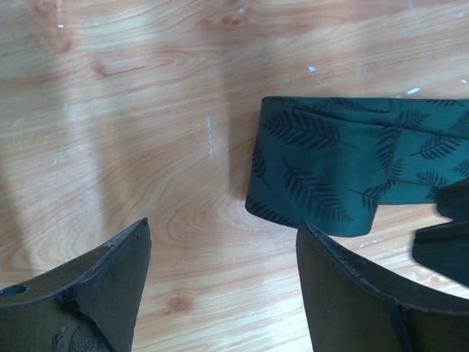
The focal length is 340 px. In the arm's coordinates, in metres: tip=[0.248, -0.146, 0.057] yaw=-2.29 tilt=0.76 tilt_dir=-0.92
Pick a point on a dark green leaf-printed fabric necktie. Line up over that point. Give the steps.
Dark green leaf-printed fabric necktie: pixel (356, 154)
Spot straight below the gripper: (207, 205)
Error right in the image: about 0.060 m
Error up in the image: about 0.034 m
Image right, in the arm's axes = (cos(yaw), sin(yaw)) = (cos(-2.29), sin(-2.29)) = (-0.659, -0.752)
Image up, in the arm's axes = (-sin(yaw), cos(yaw)) = (0.752, -0.659)
Move = error right * image right + error up * image up = 0.060 * (-0.659, -0.752) + 0.034 * (0.752, -0.659) = (-0.014, -0.068) m
Target = tip + move = (0.248, -0.146) + (-0.014, -0.068) = (0.234, -0.214) m
Length of the move = sqrt((-0.014)^2 + (-0.068)^2) = 0.069 m
Lined up before the move (within 0.02 m)? 0.069 >= 0.02, so no
